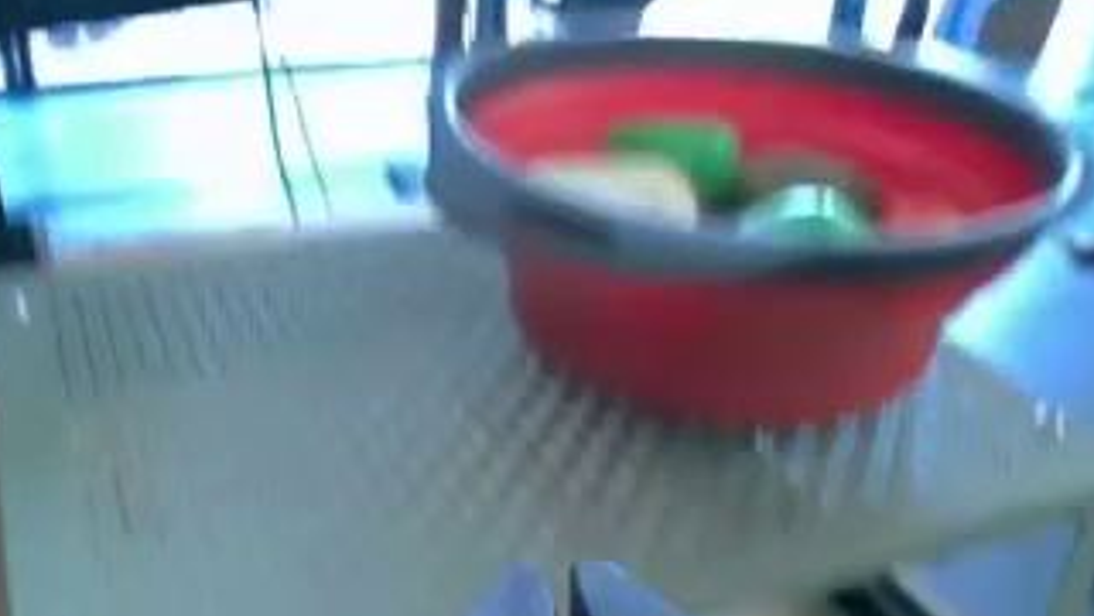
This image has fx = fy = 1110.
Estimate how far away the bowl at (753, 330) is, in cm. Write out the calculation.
Actual size: about 14.3 cm
Edge pixels: (457, 224), (1028, 244)
Size in the image = sqrt((1028 - 457)^2 + (244 - 224)^2) = 571 px
Distance = focal length * actual size / size in the image = 1110 * 14.3 / 571 = 27.8 cm
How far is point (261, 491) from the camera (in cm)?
30.3
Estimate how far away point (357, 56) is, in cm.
370.1
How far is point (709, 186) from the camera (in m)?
0.367
